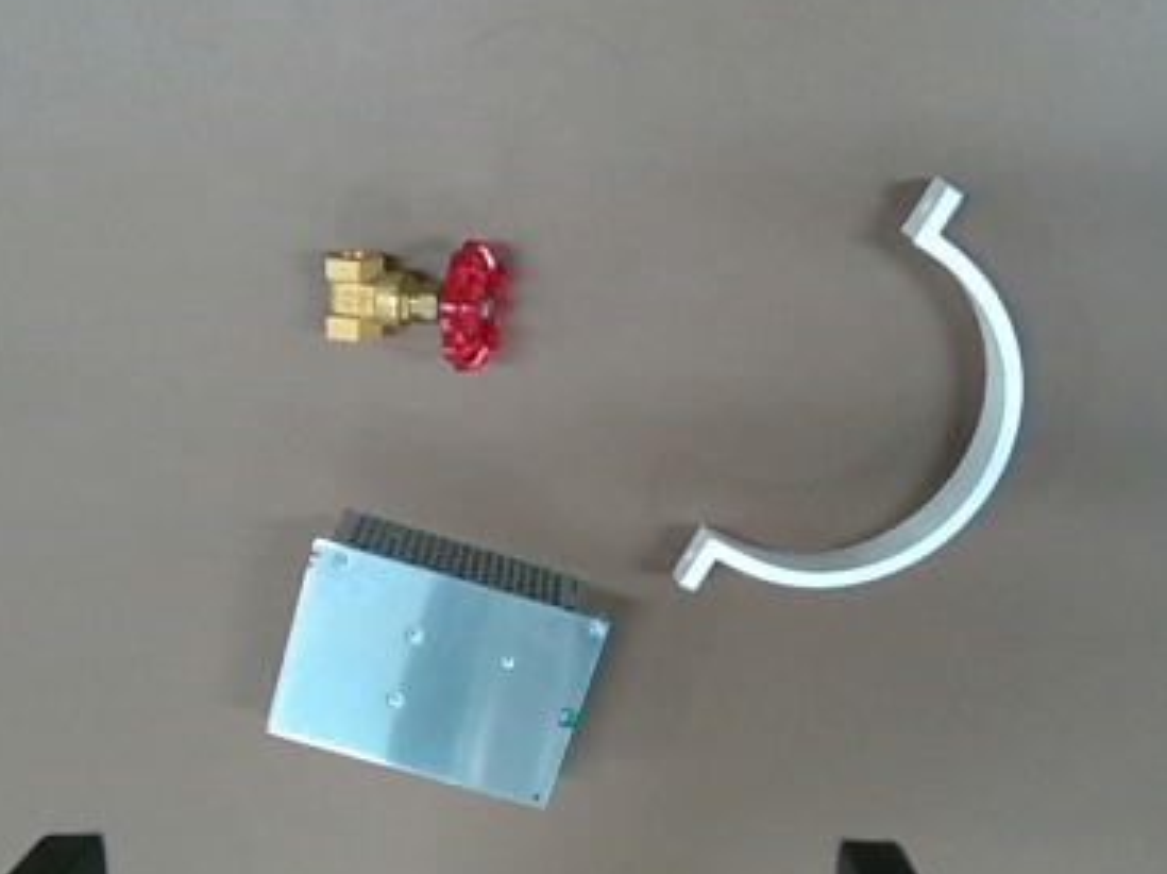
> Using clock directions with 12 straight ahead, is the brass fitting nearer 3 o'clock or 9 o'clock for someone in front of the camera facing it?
3 o'clock
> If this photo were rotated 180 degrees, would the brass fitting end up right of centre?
yes
